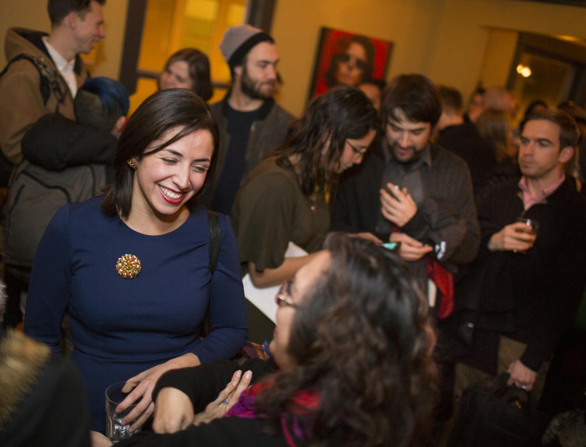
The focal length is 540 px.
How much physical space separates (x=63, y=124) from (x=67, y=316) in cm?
91

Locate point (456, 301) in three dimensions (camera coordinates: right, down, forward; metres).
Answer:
(0.92, 0.44, 3.06)

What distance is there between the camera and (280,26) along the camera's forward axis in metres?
5.44

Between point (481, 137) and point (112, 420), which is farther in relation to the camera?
point (481, 137)

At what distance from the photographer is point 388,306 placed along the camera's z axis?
1132 millimetres

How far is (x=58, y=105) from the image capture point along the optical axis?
296 cm

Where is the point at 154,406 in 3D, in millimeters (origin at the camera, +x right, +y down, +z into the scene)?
(-395, 523, 1547)

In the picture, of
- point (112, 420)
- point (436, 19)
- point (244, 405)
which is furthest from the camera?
point (436, 19)

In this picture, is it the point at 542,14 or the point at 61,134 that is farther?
the point at 542,14

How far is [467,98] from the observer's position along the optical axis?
22.0ft

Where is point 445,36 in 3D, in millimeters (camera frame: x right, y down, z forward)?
(1900, -2335, 6773)

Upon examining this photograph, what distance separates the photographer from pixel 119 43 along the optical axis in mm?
4473

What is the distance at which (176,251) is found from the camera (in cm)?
186

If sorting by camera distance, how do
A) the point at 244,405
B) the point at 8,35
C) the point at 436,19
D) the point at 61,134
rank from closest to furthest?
the point at 244,405
the point at 61,134
the point at 8,35
the point at 436,19

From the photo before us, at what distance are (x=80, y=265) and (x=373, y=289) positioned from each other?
1.06 metres

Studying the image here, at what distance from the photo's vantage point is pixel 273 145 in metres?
3.76

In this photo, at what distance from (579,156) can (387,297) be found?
413 cm

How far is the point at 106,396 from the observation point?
60.1 inches

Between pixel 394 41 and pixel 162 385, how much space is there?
232 inches

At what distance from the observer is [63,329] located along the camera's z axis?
8.58ft

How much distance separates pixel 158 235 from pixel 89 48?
79.9 inches

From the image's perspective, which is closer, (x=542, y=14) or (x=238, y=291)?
(x=238, y=291)

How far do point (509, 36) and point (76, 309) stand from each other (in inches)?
261
